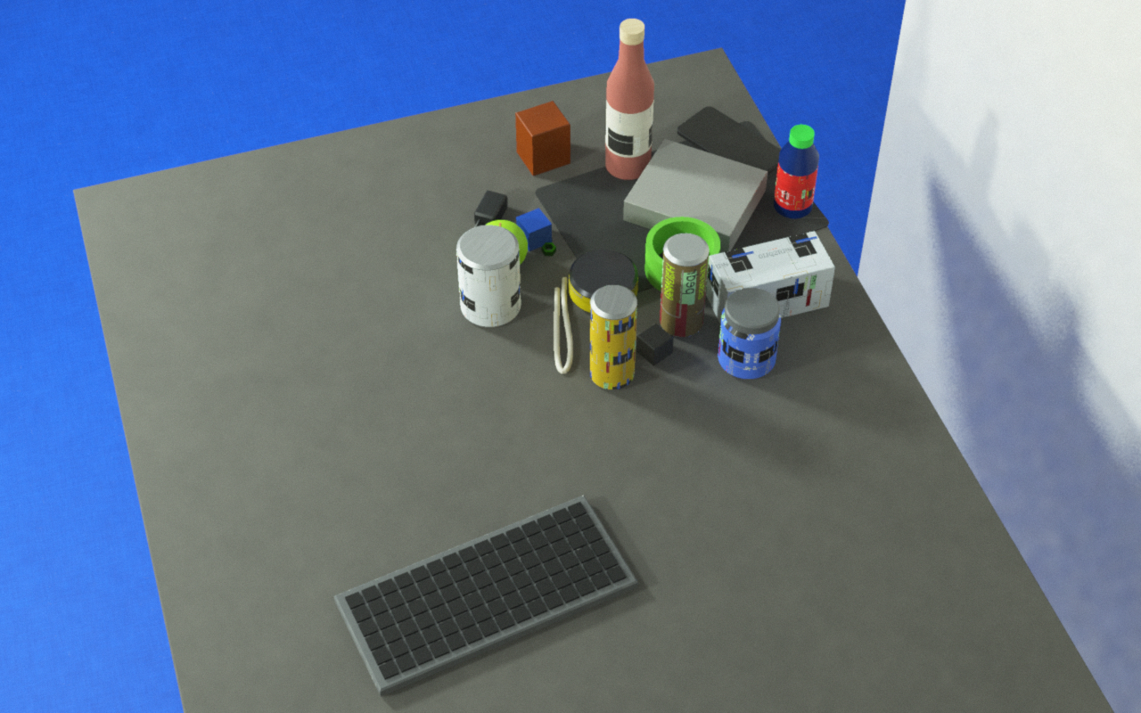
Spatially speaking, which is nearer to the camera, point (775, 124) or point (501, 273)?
point (501, 273)

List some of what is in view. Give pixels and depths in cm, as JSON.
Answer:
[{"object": "bottle", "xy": [797, 174], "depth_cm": 224.6}, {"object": "cube", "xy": [654, 344], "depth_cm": 213.0}]

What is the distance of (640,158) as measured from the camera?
2329 mm

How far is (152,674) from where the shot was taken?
2.872 metres

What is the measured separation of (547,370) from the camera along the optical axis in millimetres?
2145

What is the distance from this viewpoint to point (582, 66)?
3829 millimetres

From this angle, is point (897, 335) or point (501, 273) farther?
point (897, 335)

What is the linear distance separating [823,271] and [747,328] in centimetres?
15.2

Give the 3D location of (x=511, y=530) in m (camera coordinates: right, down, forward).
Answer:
(-0.065, 0.192, 1.974)

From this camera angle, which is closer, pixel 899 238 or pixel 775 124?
pixel 899 238

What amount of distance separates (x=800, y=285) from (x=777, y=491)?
276 millimetres

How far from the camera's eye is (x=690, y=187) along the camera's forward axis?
2.293 m

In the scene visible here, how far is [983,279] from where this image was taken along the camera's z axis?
2.570 m

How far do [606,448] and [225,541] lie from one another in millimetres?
443

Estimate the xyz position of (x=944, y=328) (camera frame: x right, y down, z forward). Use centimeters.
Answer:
(57.2, -4.3, 274.4)

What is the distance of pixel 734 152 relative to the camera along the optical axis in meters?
2.374

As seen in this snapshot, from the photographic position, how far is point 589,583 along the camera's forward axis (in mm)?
1929

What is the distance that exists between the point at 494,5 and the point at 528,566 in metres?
2.256
